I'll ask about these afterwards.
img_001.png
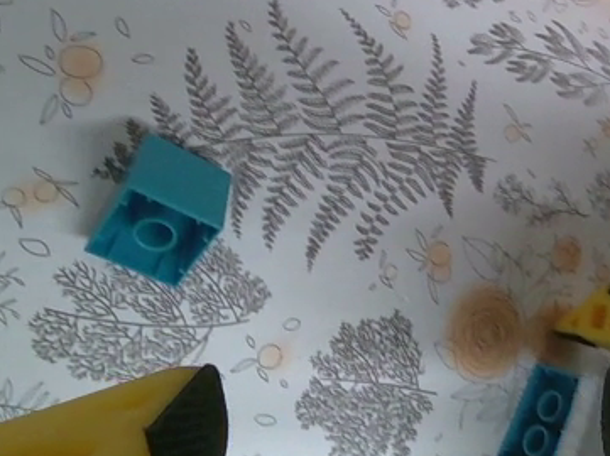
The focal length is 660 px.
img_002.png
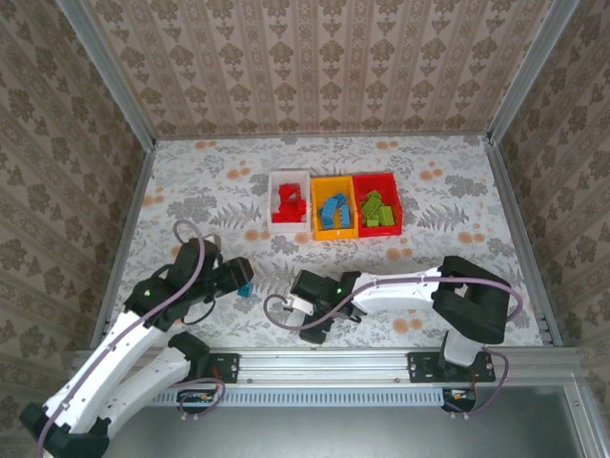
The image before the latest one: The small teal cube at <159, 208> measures 3 cm across.
